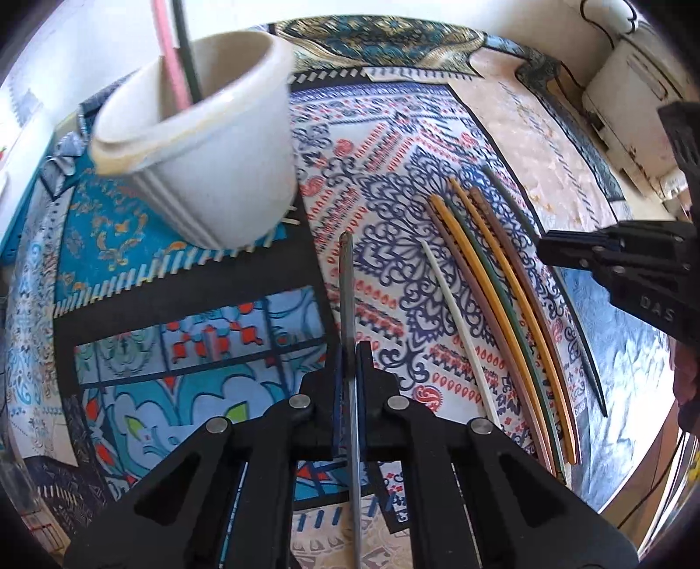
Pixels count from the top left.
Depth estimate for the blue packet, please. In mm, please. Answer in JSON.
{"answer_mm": null}

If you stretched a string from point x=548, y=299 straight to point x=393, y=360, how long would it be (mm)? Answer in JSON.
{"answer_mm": 123}

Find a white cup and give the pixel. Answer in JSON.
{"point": [206, 153]}

